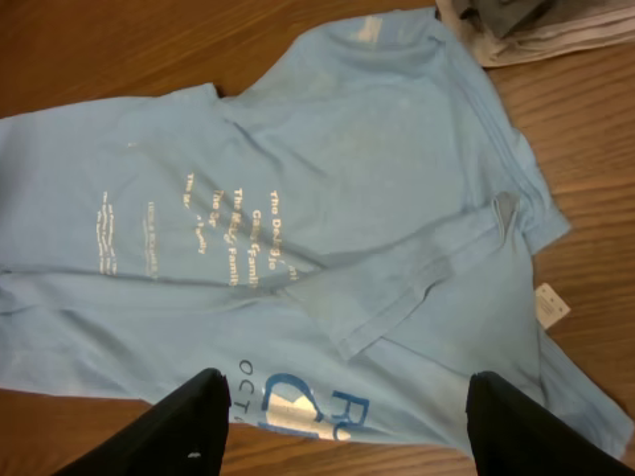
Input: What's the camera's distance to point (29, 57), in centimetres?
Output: 52.7 centimetres.
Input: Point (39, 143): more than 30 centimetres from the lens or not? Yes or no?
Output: Yes.
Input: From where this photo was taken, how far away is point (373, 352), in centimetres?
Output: 34.9 centimetres.
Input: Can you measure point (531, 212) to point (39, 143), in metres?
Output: 0.532 metres.
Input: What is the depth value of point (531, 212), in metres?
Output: 0.305 metres.
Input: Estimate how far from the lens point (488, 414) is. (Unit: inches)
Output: 3.1 inches.
